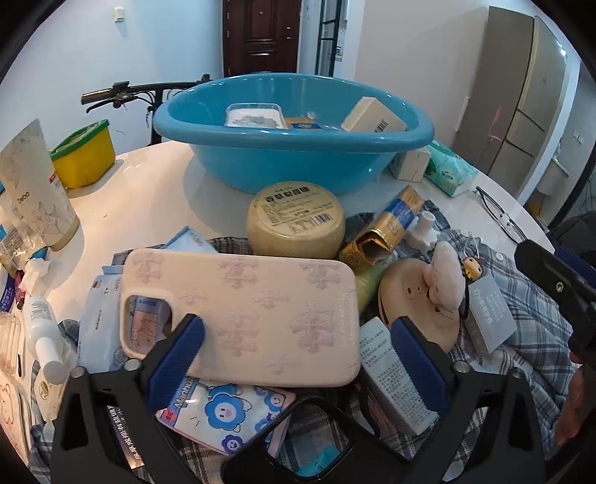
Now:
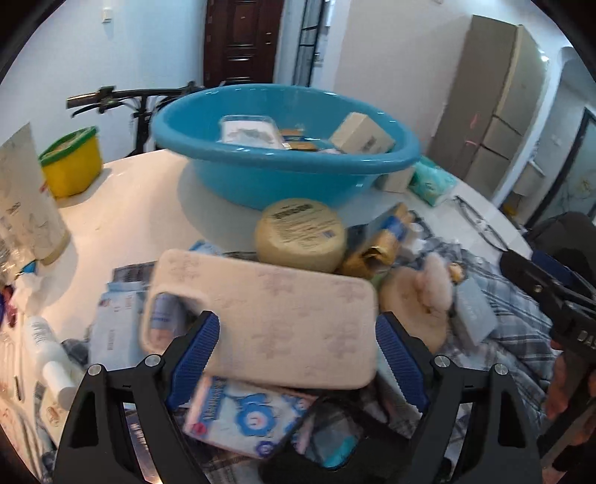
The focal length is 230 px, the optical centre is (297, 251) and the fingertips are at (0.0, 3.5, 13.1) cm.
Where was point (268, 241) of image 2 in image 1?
[256, 225]
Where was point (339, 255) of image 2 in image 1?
[333, 241]
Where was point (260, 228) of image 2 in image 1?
[250, 212]
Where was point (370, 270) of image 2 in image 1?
[369, 258]
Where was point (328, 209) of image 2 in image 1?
[326, 192]
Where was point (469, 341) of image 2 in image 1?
[484, 347]
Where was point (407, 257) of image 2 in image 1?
[418, 249]
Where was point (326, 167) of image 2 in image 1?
[325, 146]
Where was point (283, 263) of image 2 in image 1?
[271, 249]
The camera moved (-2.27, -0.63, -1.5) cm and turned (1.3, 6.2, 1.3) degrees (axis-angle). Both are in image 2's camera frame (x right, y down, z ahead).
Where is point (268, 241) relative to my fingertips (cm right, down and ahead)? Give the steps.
Match in image 1: (256, 225)
Lens distortion: small
Without the rotation = (256, 225) rotated by (-1.3, -6.2, -1.3) degrees = (229, 231)
Disparity in x = 229 - 268 = -39 px
Pixels from centre = 229 - 297 = -68 px
Depth = (focal length * move right - pixels from centre * move ahead) / disparity = (230 * (-2.27) - (-68) * (-1.5)) / (-39) = (-522.1 - 102) / (-39) = -624.1 / (-39) = 16.0 cm
Right of the camera = (x - centre x) * depth / focal length = (268 - 297) * 16.0 / 230 = -2.0 cm
Down from the camera = (y - centre y) * depth / focal length = (241 - 251) * 16.0 / 230 = -0.7 cm
From the fingertips = (right, down, depth) - fingertips = (-2.0, -0.7, 16.0) - (0.0, 3.5, 13.1) = (-2.0, -4.2, 2.9) cm
Between the fingers? no
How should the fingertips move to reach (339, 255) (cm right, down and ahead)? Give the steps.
Match in image 1: (333, 241)
Lens distortion: small
Without the rotation = (333, 241) rotated by (-1.3, -6.2, -1.3) degrees = (308, 246)
Disparity in x = 308 - 339 = -31 px
Pixels from centre = 308 - 297 = 11 px
Depth = (focal length * move right - pixels from centre * move ahead) / disparity = (230 * (-2.27) - 11 * (-1.5)) / (-31) = (-522.1 - (-16.5)) / (-31) = -505.6 / (-31) = 16.3 cm
Right of the camera = (x - centre x) * depth / focal length = (339 - 297) * 16.3 / 230 = 3.0 cm
Down from the camera = (y - centre y) * depth / focal length = (255 - 251) * 16.3 / 230 = 0.3 cm
From the fingertips = (right, down, depth) - fingertips = (3.0, 0.3, 16.3) - (0.0, 3.5, 13.1) = (3.0, -3.2, 3.2) cm
Between the fingers? no
